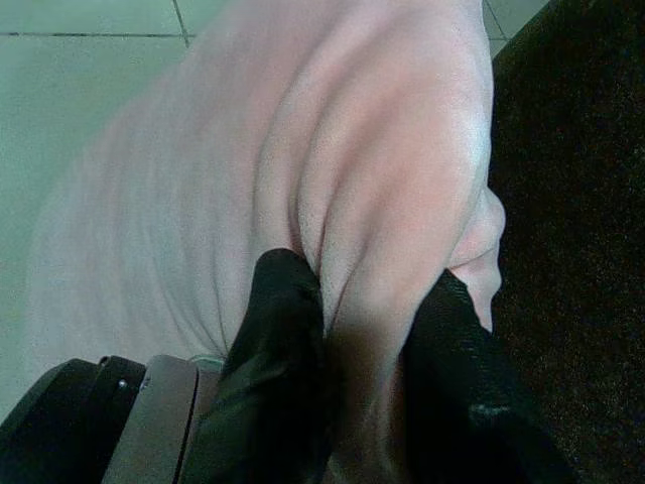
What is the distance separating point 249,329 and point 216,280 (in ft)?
0.207

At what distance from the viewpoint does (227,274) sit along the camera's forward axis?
0.121m

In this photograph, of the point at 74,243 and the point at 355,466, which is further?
the point at 74,243

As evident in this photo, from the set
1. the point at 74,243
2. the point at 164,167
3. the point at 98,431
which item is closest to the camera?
the point at 98,431

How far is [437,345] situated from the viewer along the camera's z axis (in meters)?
0.062

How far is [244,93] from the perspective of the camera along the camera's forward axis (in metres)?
0.139

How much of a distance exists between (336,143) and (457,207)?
26 millimetres

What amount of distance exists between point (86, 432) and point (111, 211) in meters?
0.146

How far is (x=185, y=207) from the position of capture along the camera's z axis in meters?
0.149

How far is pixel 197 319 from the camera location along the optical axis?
0.470 feet

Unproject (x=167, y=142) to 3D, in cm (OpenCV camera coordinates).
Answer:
(-6.8, -4.2, 18.0)

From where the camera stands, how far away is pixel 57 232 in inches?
10.57

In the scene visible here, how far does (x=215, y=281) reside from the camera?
12.8 centimetres

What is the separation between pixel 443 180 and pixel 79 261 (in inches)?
9.47

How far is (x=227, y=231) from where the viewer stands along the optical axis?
0.404 ft

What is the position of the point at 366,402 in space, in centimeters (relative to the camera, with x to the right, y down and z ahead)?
(0.7, 2.7, 6.6)

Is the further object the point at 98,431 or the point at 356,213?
the point at 98,431

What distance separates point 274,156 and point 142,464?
0.077 m

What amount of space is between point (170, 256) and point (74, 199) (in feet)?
0.475

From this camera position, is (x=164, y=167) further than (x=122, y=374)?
Yes

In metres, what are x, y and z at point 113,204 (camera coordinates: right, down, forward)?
(-0.111, -0.018, 0.217)

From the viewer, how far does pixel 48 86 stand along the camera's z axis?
1.358ft

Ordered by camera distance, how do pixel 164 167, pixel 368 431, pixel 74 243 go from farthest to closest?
pixel 74 243 → pixel 164 167 → pixel 368 431
